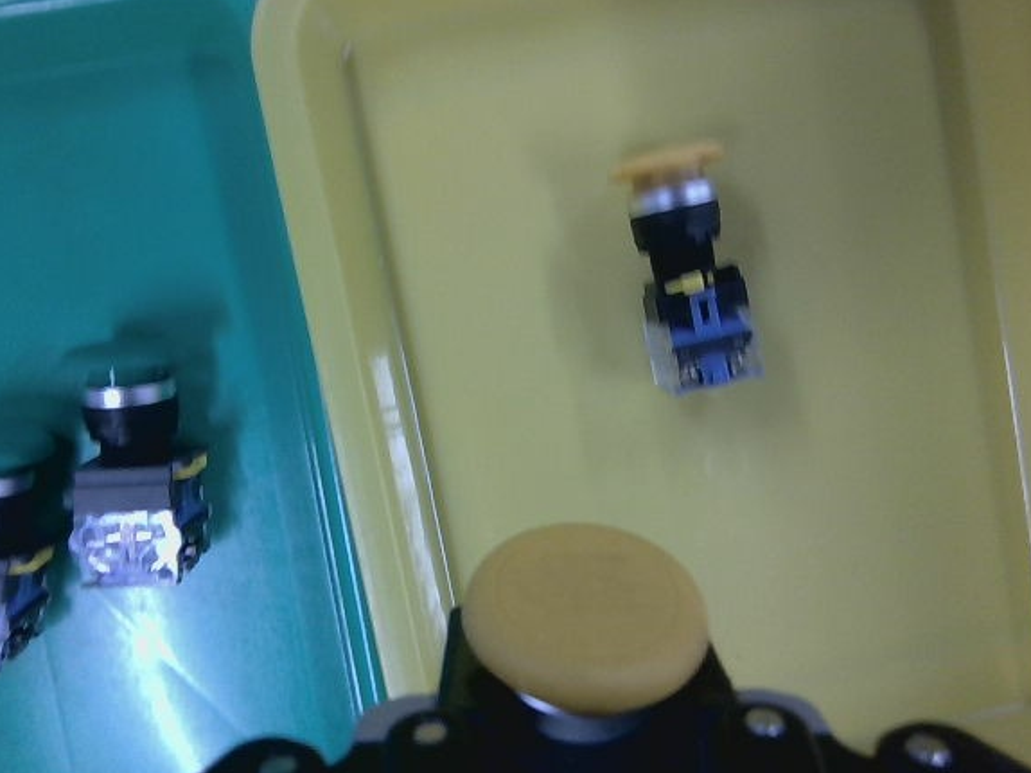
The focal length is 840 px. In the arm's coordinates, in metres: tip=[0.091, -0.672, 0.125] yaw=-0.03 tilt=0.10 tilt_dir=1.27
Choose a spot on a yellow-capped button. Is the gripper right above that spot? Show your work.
Yellow-capped button: at (588, 619)
Going straight down, the gripper lands at: (571, 657)
Offset right in the image ≈ 0.000 m
Offset up in the image ≈ 0.017 m
Image right, in the arm's axes = (cos(yaw), sin(yaw)) = (cos(-0.03), sin(-0.03)) = (1.000, -0.030)
Image up, in the arm's axes = (-sin(yaw), cos(yaw)) = (0.030, 1.000)
Move = offset right × image right + offset up × image up = 0.000 × (1.000, -0.030) + 0.017 × (0.030, 1.000) = (0.001, 0.017) m
New position = tip + move = (0.091, -0.672) + (0.001, 0.017) = (0.092, -0.655) m
Distance to move = √(0.001² + 0.017²) = 0.017 m
Lined up (within 0.02 m)? 0.017 < 0.02, so yes
